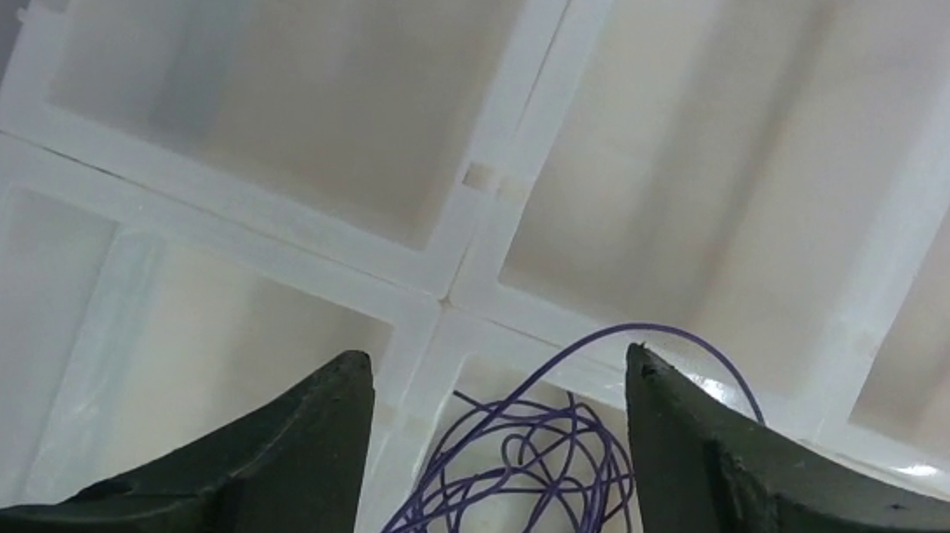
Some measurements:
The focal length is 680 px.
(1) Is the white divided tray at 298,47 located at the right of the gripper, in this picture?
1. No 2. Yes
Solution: 1
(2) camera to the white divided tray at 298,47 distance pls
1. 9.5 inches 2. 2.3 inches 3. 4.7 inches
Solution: 1
